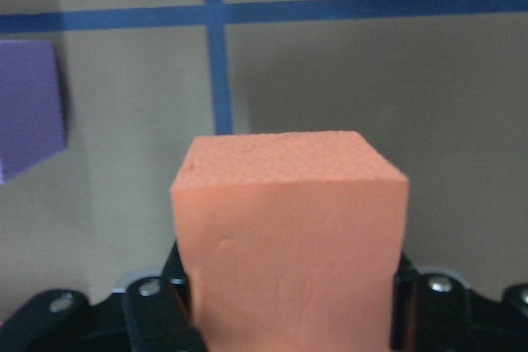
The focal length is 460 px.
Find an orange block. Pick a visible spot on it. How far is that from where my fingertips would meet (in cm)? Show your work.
Where the fingertips would meet: at (282, 241), depth ≈ 15.9 cm
Orange block: at (290, 219), depth ≈ 11.4 cm
Forward = object depth - fingertip depth = 11.4 - 15.9 = -4.5 cm
Right of the fingertips ≈ -0.1 cm
Down from the fingertips ≈ -1.6 cm
Total distance = √(forward² + right² + down²) = √((-4.5)² + (-0.1)² + (-1.6)²) = 4.8 cm
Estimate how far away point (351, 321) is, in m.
0.119
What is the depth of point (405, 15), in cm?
22.0
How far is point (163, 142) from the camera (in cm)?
24.7
